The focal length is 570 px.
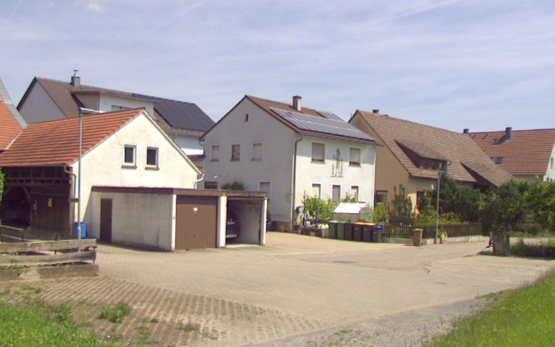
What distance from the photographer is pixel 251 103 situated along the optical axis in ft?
136

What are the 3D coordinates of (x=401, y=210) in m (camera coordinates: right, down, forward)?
(10.60, 3.18, 52.01)

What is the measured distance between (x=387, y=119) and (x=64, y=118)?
3330 cm

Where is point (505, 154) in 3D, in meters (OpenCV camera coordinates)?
(29.57, -2.29, 81.48)

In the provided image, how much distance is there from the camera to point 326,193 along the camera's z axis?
1646 inches

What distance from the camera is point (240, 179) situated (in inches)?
1643

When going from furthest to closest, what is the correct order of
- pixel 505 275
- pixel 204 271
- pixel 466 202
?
pixel 466 202, pixel 505 275, pixel 204 271

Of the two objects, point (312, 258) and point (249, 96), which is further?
point (249, 96)

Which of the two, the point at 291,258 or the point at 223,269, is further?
the point at 291,258

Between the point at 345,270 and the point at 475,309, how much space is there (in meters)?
7.01

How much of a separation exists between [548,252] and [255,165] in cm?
1964

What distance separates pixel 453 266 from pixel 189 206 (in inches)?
404

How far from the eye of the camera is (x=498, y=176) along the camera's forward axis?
64008mm

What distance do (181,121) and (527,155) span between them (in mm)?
51124

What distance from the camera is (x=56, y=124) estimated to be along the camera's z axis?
33.3 meters

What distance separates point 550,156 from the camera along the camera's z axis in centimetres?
7821

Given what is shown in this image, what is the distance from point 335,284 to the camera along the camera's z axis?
47.2ft

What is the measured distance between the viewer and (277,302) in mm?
11180

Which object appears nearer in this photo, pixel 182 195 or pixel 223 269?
pixel 223 269

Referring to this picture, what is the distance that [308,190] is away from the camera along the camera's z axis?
40196mm

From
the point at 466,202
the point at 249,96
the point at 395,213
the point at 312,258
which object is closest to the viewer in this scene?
the point at 312,258

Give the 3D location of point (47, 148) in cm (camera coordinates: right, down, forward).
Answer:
(-1215, -130, 2896)

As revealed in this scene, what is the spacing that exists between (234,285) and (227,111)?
3041cm
